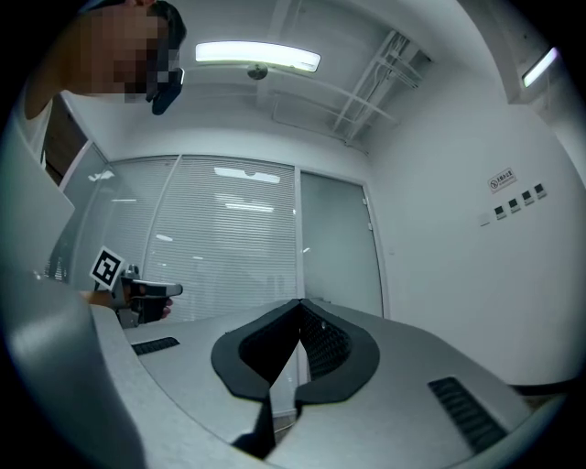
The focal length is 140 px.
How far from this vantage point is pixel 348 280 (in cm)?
118.9

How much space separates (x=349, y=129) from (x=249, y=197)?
1.903 metres

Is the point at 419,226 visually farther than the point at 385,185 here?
No

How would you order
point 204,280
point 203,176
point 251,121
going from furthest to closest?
point 251,121
point 203,176
point 204,280

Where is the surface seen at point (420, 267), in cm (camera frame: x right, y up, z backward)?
(115.6, -32.8, -99.1)

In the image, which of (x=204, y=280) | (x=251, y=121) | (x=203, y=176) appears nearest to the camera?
(x=204, y=280)

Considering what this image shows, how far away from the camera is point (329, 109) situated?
5.433 ft

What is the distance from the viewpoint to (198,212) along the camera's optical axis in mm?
976

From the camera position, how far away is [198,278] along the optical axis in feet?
2.724

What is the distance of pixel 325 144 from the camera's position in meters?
1.701

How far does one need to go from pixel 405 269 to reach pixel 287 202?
1.332m

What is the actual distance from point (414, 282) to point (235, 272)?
61.71 inches

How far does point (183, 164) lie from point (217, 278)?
115.1 centimetres

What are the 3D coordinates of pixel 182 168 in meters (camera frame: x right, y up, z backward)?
(-1.086, 0.621, -1.041)

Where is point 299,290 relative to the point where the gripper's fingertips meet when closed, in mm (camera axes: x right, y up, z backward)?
(42, -394, -899)

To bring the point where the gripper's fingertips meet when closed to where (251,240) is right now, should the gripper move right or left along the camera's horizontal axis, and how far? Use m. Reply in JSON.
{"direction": "left", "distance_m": 0.333}

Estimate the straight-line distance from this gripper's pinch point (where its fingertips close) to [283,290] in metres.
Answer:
0.963

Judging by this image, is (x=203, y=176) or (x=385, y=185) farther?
(x=385, y=185)

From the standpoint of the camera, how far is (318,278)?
1.121 m

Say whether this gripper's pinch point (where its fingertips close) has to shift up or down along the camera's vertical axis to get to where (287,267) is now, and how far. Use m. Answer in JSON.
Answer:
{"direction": "down", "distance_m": 0.216}

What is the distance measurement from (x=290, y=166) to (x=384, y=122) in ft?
5.414

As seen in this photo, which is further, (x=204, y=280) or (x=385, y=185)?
(x=385, y=185)

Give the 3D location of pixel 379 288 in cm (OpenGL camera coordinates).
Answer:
(87.4, -57.8, -124.5)

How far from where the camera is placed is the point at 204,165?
3.679 feet

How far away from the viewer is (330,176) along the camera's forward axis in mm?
1516

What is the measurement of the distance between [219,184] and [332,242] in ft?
3.840

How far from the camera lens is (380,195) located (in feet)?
5.245
